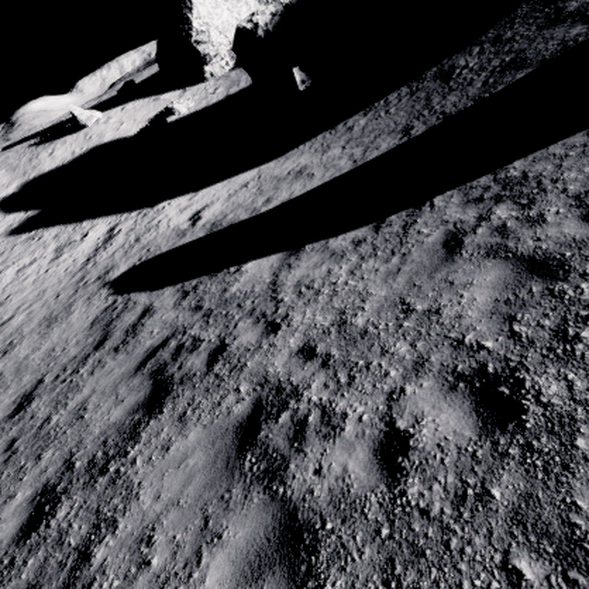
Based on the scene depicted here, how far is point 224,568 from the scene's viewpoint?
3.83m

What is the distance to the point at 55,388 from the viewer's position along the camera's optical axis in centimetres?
937

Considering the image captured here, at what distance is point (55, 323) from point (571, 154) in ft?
42.6

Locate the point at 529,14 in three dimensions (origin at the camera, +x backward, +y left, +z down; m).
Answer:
(-15.82, -8.18, -9.68)

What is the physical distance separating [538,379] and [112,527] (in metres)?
4.73

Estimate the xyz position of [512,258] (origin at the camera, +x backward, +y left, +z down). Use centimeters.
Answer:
(-574, -282, -45)

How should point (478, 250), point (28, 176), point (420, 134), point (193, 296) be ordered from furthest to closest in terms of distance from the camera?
point (28, 176) > point (420, 134) > point (193, 296) > point (478, 250)

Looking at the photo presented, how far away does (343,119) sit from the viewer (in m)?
18.6

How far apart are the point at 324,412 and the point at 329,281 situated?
3.33 meters

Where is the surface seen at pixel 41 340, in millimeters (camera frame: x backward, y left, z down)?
(-12290, 6724, 1252)

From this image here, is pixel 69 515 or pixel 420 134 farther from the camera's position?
pixel 420 134

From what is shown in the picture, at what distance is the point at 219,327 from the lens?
27.6 ft

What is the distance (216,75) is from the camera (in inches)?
1333

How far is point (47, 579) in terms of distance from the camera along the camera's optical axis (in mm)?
4774

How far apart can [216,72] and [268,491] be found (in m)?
34.9

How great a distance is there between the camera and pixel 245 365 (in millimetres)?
6715

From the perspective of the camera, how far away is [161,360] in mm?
8350

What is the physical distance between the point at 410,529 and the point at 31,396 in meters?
8.88

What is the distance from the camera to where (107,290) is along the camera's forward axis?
536 inches

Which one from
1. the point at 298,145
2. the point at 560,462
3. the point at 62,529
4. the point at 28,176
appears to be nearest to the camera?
the point at 560,462

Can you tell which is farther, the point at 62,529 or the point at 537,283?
the point at 62,529

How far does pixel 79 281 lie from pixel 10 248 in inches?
353

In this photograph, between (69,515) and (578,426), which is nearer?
(578,426)
